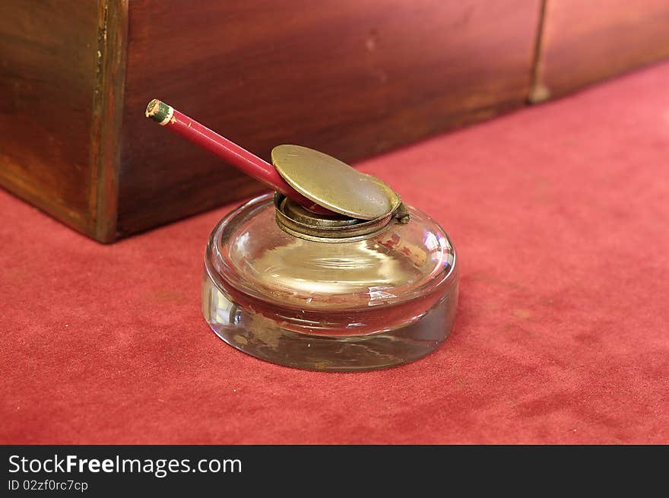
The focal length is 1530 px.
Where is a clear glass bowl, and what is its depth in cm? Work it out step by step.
Pixel: (328, 292)
Edges: (204, 283), (455, 301)
Span in the image = √((455 - 204)² + (301 - 283)²) = 252 px
Real span ≈ 10.3 cm
Depth = focal length · real span / span in the image = 1530 · 10.3 / 252 = 62.5 cm
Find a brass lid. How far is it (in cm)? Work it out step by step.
Pixel: (334, 183)
Edges: (271, 154), (396, 209)
Span in the image = √((396 - 271)² + (209 - 154)²) = 137 px
Real span ≈ 5.6 cm
Depth = focal length · real span / span in the image = 1530 · 5.6 / 137 = 62.5 cm
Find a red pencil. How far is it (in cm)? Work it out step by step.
Pixel: (226, 150)
Edges: (149, 103), (333, 213)
Span in the image = √((333 - 149)² + (213 - 103)²) = 214 px
Real span ≈ 8.7 cm
Depth = focal length · real span / span in the image = 1530 · 8.7 / 214 = 62.2 cm
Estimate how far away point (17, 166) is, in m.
0.74
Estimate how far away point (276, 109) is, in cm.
76.1
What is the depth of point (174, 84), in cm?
70.1
